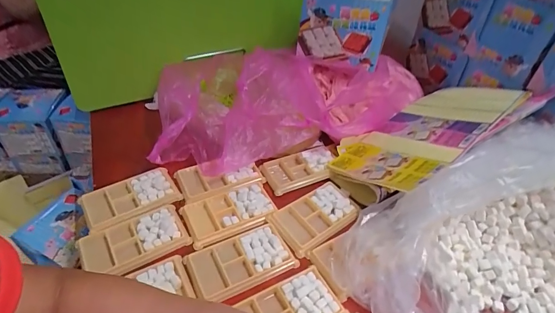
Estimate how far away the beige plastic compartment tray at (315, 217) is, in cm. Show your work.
Opposite edges: (283, 238), (343, 193)
Actual size ≈ 11.6 cm
Size in the image = √((343 - 283)² + (238 - 193)²) = 75 px
Focal length ≈ 340 px
Depth = focal length · actual size / size in the image = 340 · 11.6 / 75 = 52.6 cm
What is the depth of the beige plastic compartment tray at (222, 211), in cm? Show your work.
Opposite edges: (188, 230), (269, 196)
Actual size ≈ 13.6 cm
Size in the image = √((269 - 188)² + (230 - 196)²) = 88 px
Depth = focal length · actual size / size in the image = 340 · 13.6 / 88 = 52.5 cm
